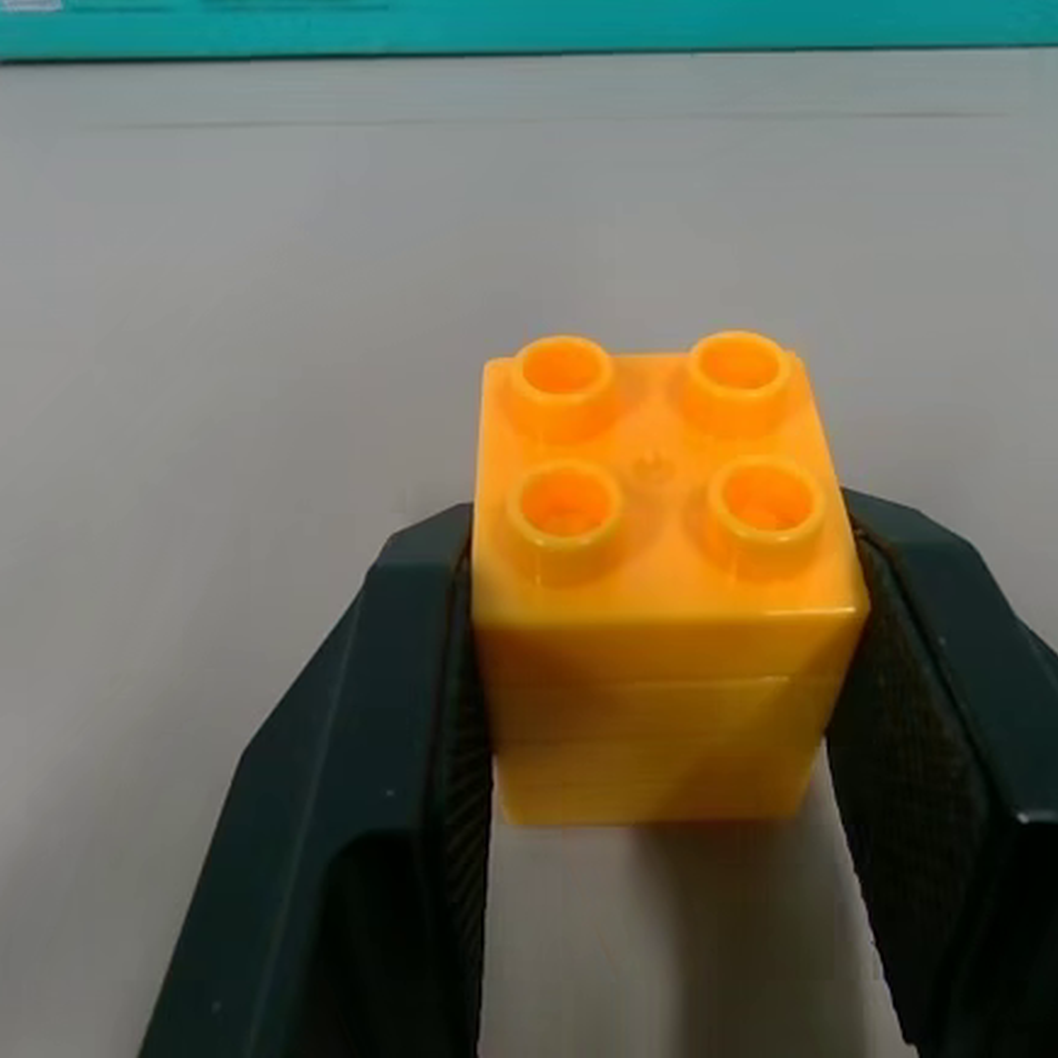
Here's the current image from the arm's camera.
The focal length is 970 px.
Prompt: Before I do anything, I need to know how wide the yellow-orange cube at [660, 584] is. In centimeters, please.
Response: 3.1 centimeters.

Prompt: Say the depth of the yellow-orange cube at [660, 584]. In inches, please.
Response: 3.0 inches.

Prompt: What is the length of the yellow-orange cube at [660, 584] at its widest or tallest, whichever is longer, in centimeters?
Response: 4.5 centimeters.

